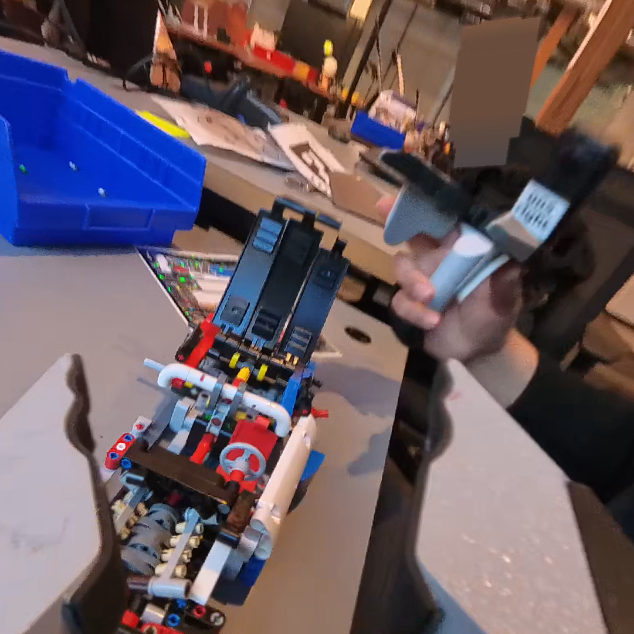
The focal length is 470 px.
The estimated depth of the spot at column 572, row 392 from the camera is 443 mm.
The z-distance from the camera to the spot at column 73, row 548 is 64 mm.
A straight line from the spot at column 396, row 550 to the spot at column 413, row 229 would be 246 mm long.
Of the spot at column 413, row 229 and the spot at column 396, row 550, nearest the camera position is the spot at column 396, row 550.
